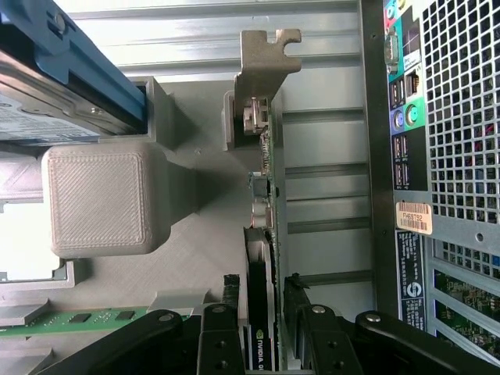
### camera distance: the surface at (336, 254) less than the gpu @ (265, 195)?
No

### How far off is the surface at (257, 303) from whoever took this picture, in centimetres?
14 cm

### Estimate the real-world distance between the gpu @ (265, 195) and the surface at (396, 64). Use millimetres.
127 mm

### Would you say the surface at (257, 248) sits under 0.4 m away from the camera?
Yes

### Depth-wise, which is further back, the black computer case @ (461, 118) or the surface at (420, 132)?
The surface at (420, 132)

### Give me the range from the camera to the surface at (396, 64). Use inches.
8 in

